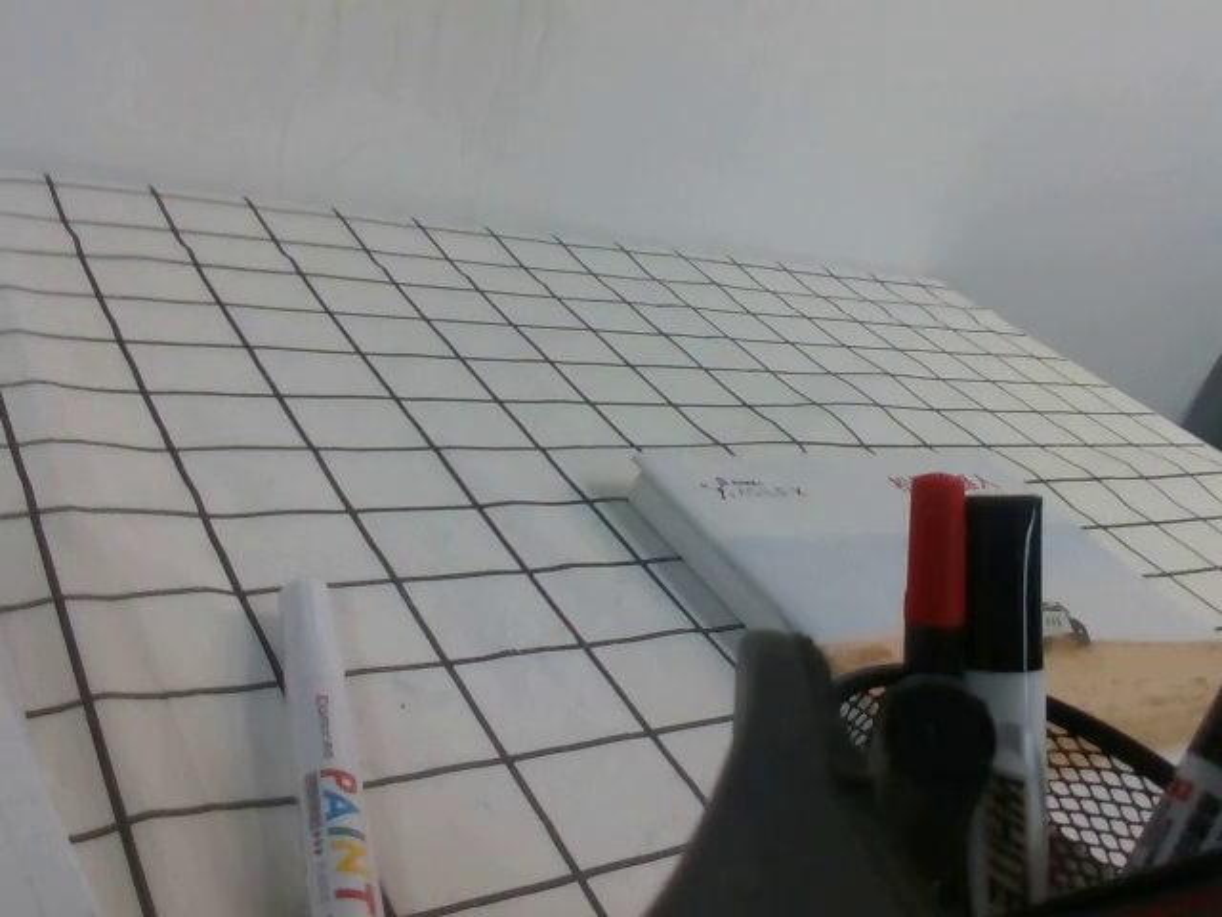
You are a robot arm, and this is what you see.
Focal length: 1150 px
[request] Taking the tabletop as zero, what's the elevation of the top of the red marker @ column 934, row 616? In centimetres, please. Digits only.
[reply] 13
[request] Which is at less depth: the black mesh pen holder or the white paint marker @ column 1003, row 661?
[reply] white paint marker
